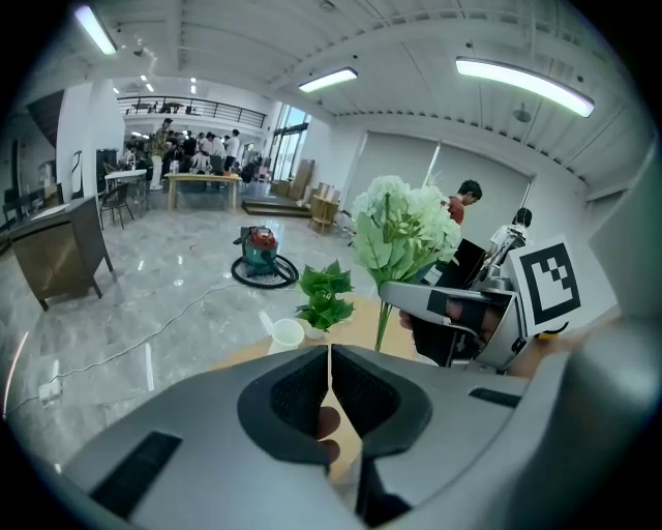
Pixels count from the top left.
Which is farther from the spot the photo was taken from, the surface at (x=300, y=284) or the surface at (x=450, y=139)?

the surface at (x=450, y=139)

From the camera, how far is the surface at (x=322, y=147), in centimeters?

383 centimeters

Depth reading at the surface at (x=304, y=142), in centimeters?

424 centimeters

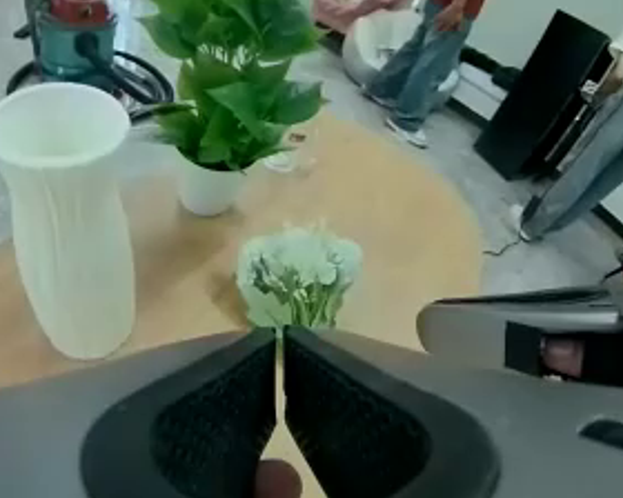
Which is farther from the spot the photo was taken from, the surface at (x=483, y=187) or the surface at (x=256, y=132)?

the surface at (x=483, y=187)

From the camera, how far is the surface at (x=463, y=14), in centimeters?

130 centimeters

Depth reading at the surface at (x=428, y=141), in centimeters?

199 centimeters

